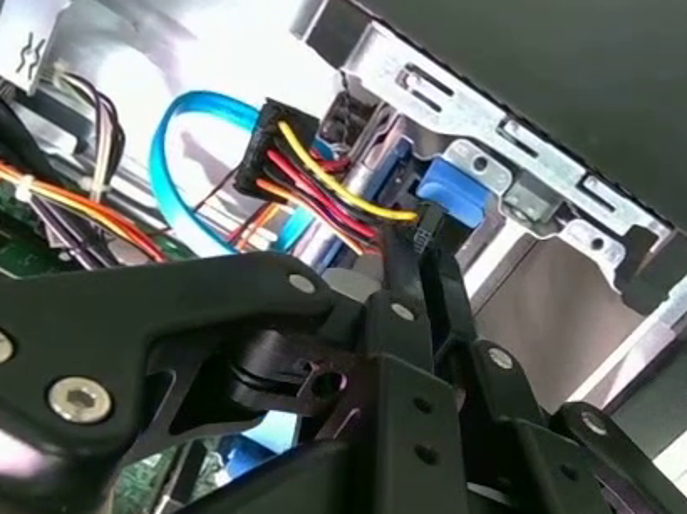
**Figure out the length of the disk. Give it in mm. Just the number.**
17

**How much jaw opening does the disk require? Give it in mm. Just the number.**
10

